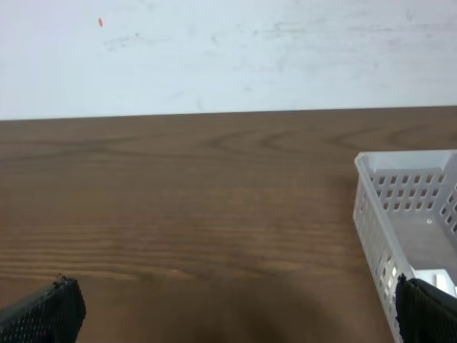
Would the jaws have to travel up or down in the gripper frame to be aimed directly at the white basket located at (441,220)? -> Down.
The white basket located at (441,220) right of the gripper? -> Yes.
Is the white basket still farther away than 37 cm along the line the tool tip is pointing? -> No.
